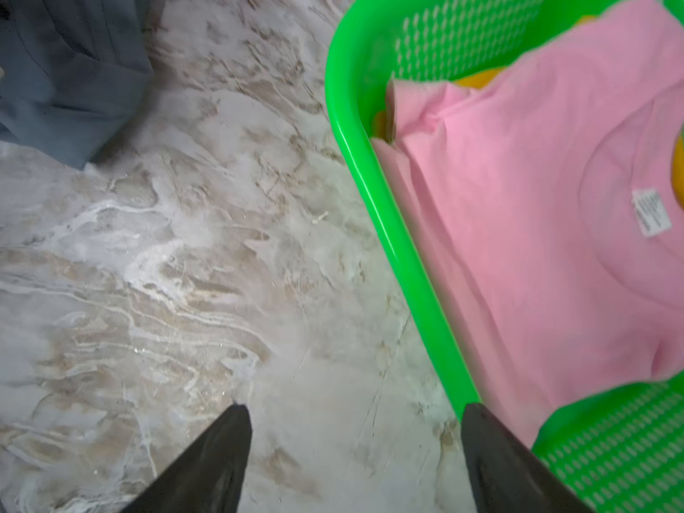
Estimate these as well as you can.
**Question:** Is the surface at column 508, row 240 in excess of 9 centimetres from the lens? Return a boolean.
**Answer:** True

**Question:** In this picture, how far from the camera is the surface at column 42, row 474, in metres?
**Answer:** 0.237 metres.

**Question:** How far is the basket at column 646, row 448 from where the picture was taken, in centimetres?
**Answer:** 21.2 centimetres.

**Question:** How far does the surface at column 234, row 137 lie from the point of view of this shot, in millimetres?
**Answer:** 252 millimetres.

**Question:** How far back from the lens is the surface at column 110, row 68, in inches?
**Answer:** 8.8 inches.

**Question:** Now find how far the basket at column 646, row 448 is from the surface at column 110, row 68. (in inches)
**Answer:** 19.3 inches.

